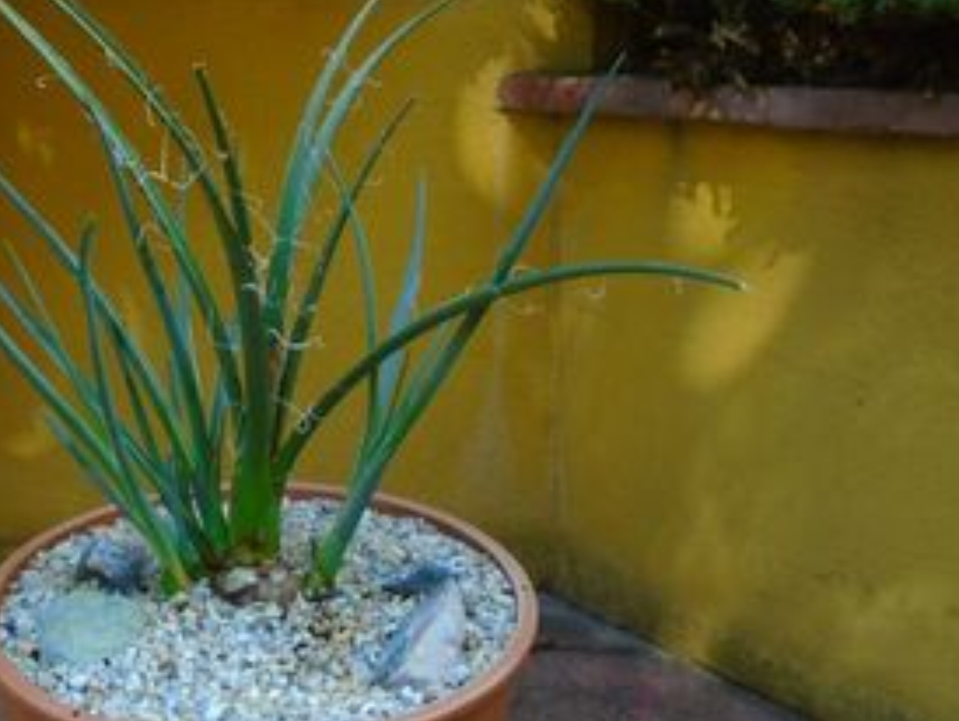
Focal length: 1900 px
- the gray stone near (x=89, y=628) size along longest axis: 6.0 centimeters.
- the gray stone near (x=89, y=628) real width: 4.2 centimeters.
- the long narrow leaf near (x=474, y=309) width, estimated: 1.0 centimeters.
